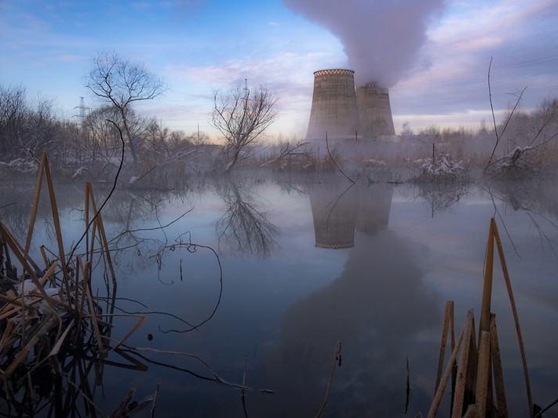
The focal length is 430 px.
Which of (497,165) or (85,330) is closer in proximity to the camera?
(85,330)

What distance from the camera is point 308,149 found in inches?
718

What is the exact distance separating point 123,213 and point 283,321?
5904 millimetres

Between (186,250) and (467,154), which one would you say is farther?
(467,154)

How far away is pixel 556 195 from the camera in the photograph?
28.5 ft

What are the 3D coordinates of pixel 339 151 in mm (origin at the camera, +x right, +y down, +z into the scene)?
(2692, -2552, 19045)

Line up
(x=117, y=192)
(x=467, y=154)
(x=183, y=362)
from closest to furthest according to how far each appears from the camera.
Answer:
(x=183, y=362)
(x=117, y=192)
(x=467, y=154)

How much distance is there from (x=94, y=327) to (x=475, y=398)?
1.85 meters

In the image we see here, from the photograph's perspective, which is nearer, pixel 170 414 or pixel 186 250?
pixel 170 414

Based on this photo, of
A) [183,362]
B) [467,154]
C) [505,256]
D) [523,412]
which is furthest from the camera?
[467,154]

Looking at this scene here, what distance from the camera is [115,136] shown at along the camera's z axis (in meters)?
17.7

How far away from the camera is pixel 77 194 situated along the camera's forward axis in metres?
11.2

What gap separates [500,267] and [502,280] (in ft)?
1.33

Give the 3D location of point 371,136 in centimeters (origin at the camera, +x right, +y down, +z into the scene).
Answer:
(470, -370, 2169)

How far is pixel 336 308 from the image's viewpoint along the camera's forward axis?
2.90 meters

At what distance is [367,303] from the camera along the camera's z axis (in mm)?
2969

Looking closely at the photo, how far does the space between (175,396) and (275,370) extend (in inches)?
19.3

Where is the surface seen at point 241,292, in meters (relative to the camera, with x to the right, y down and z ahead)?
(-0.29, 0.64, 3.31)

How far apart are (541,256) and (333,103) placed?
642 inches

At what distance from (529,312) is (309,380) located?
1.67 meters

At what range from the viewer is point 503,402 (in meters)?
1.55

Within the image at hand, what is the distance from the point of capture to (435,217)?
6524mm

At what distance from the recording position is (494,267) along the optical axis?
3.84m
